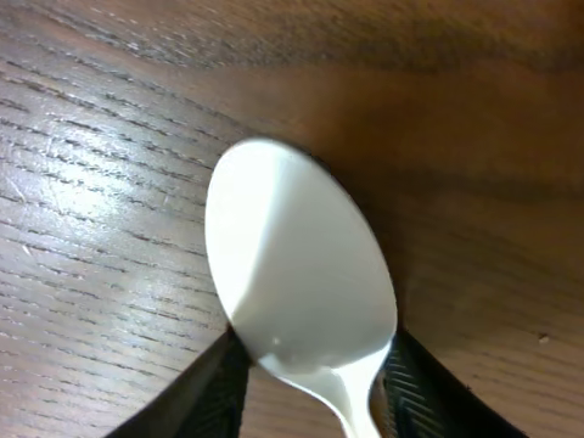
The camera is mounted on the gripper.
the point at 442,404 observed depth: 0.06 metres
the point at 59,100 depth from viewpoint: 0.07 metres
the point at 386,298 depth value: 0.08 metres
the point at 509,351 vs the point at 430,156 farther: the point at 509,351
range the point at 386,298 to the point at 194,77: 0.06 metres
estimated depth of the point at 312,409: 0.10 metres
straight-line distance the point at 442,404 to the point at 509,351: 0.04 metres
